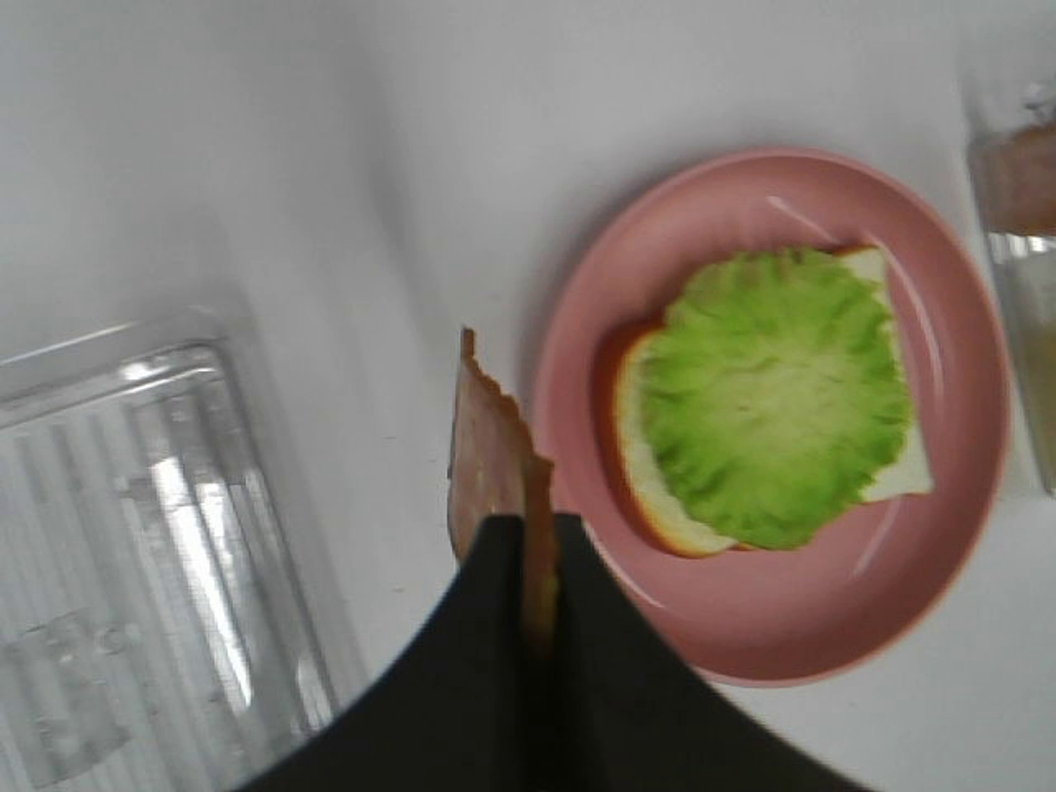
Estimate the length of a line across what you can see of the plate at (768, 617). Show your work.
Physical size ~ 20.4 cm
Edges: (627, 210), (936, 597)
Size in pixels = sqrt((936 - 627)**2 + (597 - 210)**2) = 495 px
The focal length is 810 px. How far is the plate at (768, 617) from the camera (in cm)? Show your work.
Distance from the camera = focal length * physical size / size in pixels = 810 * 20.4 / 495 = 33.4 cm
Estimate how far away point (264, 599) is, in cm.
29.4
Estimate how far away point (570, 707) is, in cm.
7.5
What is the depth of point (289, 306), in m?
0.298
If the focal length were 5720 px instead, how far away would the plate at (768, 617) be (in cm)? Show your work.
Distance from the camera = focal length * physical size / size in pixels = 5720 * 20.4 / 495 = 235.7 cm
